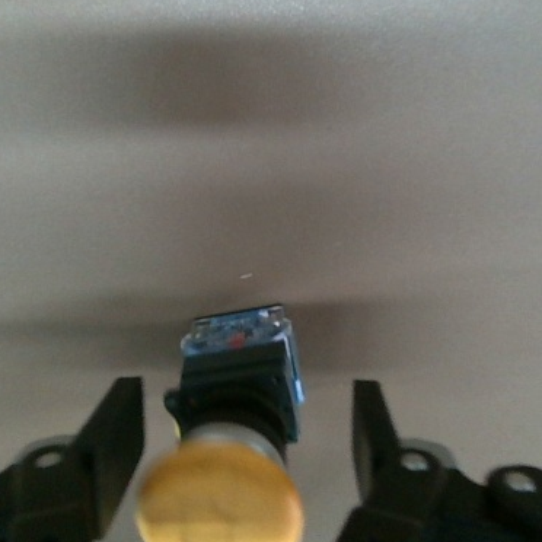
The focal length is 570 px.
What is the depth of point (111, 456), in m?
0.129
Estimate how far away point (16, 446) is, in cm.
20.5
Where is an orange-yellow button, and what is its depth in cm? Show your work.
Position in the image: (216, 497)
Edge pixels: (137, 496), (297, 496)
Size in pixels = 297 − 137 = 160 px
Real size ≈ 3.6 cm
Depth = focal length × real size ÷ size in pixels = 570 × 3.6 ÷ 160 = 12.8 cm
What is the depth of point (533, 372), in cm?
20.9
